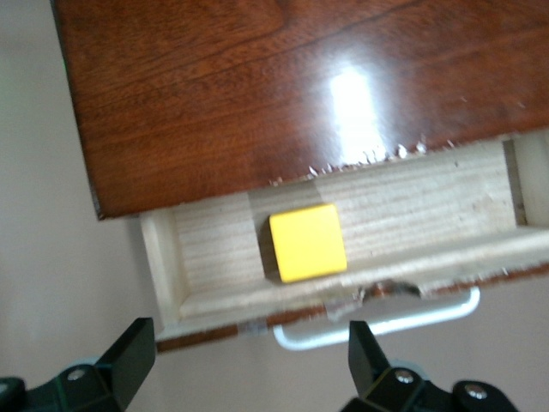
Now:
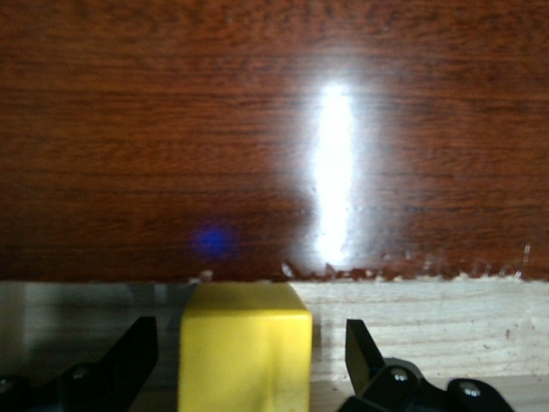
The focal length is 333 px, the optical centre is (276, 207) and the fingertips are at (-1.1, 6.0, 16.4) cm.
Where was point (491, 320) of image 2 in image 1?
[461, 201]
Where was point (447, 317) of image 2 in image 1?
[430, 204]
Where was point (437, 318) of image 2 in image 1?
[423, 207]
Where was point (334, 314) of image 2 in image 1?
[355, 218]
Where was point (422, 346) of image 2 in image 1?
[417, 226]
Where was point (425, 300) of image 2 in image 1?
[412, 197]
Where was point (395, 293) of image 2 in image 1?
[391, 196]
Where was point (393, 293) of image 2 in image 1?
[390, 196]
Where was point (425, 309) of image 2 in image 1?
[413, 203]
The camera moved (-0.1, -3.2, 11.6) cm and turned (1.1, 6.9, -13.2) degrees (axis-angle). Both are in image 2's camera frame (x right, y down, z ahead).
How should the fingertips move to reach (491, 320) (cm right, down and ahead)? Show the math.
Same point in image 1: (461, 201)
Lens distortion: small
Without the rotation = (461, 201) rotated by (-1.1, -6.9, 13.2) degrees = (408, 243)
Disparity in x = 408 - 491 = -83 px
Pixels from centre = 408 - 276 = 132 px
Depth = (focal length * move right - pixels from centre * move ahead) / disparity = (333 * (-0.1) - 132 * 11.6) / (-83) = (-33.3 - 1531.2) / (-83) = -1564.5 / (-83) = 18.8 cm
Right of the camera ≈ 12.3 cm
Down from the camera ≈ 6.5 cm
Offset = (right, down, depth) - fingertips = (12.3, 6.5, 18.8) - (-1.1, 6.0, 16.4) = (13.4, 0.5, 2.4) cm
Would the fingertips close on that exact spot? no
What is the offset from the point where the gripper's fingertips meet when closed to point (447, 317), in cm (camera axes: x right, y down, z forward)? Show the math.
Same point in image 1: (430, 204)
Lens distortion: small
Without the rotation = (430, 204) rotated by (-1.1, -6.9, 13.2) degrees = (380, 240)
Disparity in y = 240 - 317 = -77 px
Pixels from centre = 240 - 207 = 33 px
Depth = (focal length * move down - pixels from centre * move ahead) / disparity = (333 * (-3.2) - 33 * 11.6) / (-77) = (-1065.6 - 382.8) / (-77) = -1448.4 / (-77) = 18.8 cm
Right of the camera = (x - centre x) * depth / focal length = (447 - 276) * 18.8 / 333 = 9.7 cm
Down from the camera = (y - centre y) * depth / focal length = (317 - 207) * 18.8 / 333 = 6.2 cm
Offset = (right, down, depth) - fingertips = (9.7, 6.2, 18.8) - (-1.1, 6.0, 16.4) = (10.8, 0.2, 2.4) cm
Would the fingertips close on that exact spot? no
